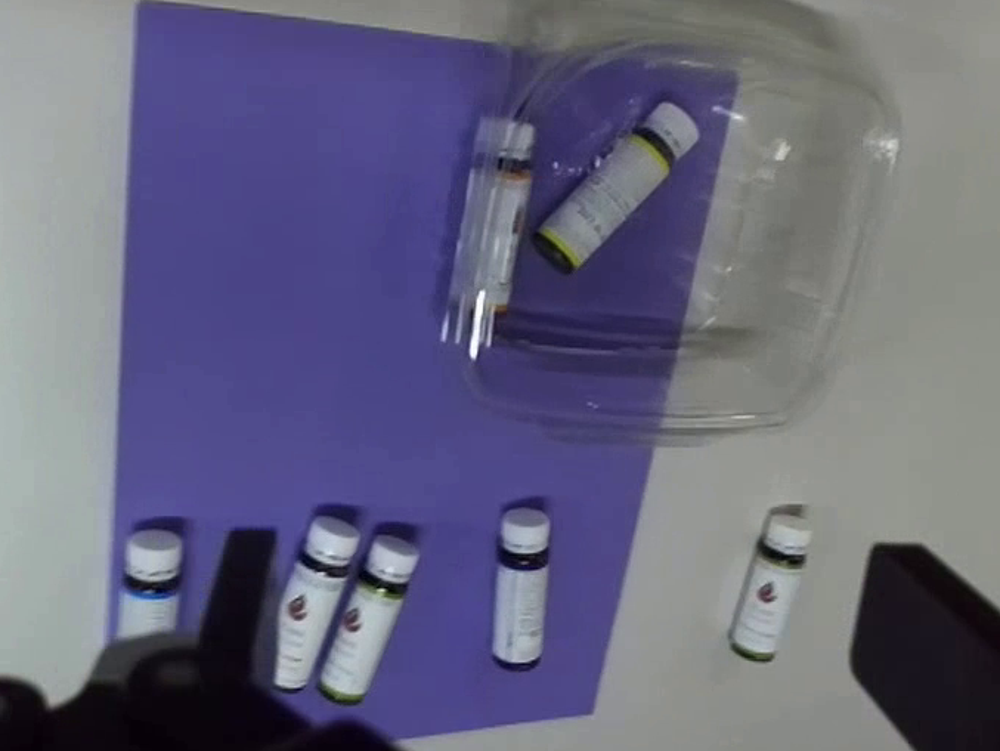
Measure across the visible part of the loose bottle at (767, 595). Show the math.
Actual size ≈ 9.0 cm
Edges: (747, 660), (796, 504)
Size in the image = √((796 − 747)² + (660 − 504)²) = 164 px
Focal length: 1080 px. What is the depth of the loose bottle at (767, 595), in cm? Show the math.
Depth = focal length × actual size ÷ size in the image = 1080 × 9.0 ÷ 164 = 59.3 cm
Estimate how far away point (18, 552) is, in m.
0.45
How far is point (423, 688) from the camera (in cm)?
54.8
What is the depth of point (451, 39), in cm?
42.6
